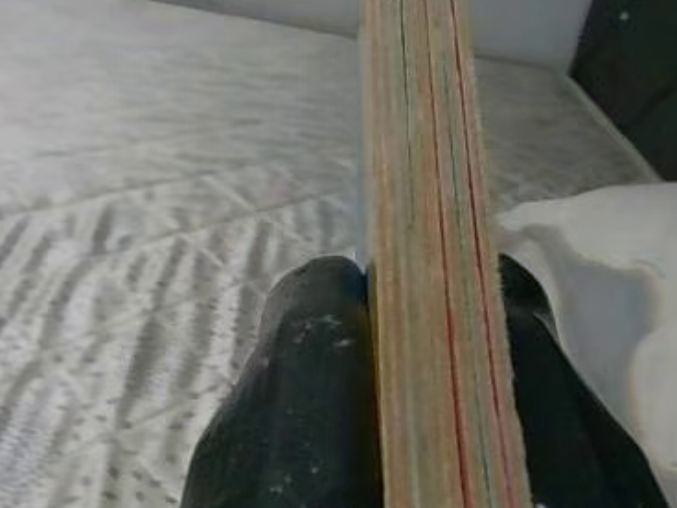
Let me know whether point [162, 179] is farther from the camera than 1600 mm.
No
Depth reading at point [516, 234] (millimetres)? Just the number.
738
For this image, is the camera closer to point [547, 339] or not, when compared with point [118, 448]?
Yes
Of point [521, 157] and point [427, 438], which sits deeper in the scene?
point [521, 157]
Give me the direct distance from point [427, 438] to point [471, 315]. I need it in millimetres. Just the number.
12
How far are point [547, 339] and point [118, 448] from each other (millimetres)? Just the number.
460
